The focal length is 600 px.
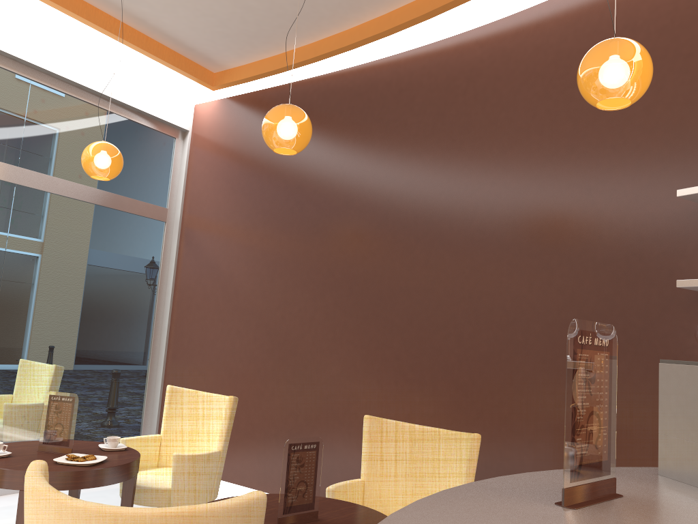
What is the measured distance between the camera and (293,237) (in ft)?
17.7

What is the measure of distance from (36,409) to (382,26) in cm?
425

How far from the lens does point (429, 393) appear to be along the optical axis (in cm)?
431

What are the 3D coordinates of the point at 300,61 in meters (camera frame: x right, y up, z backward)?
(-0.43, 1.79, -5.39)

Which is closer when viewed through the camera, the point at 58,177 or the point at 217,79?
the point at 58,177

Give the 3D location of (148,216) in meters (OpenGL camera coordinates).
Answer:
(-2.00, 0.45, -6.04)

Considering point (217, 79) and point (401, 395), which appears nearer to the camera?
point (401, 395)

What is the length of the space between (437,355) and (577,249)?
1.25 m

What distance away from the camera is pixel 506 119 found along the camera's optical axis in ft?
13.8

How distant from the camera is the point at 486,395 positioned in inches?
157

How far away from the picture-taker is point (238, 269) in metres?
5.73

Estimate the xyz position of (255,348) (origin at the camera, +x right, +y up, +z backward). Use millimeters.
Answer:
(-840, -779, -5459)

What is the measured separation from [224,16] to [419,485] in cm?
392

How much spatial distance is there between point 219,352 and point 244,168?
1789mm

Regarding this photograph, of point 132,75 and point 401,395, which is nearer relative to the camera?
point 401,395

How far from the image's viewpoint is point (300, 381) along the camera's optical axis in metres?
5.11

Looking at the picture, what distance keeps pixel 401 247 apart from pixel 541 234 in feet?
3.80

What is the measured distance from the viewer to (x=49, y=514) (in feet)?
4.96

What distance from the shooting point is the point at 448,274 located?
4.35 metres

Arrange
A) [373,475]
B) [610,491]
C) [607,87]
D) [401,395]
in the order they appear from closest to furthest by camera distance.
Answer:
[610,491], [607,87], [373,475], [401,395]

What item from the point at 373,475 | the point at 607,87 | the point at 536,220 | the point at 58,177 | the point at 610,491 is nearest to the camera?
the point at 610,491

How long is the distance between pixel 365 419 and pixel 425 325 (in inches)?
46.1

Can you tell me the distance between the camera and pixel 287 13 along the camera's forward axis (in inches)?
192
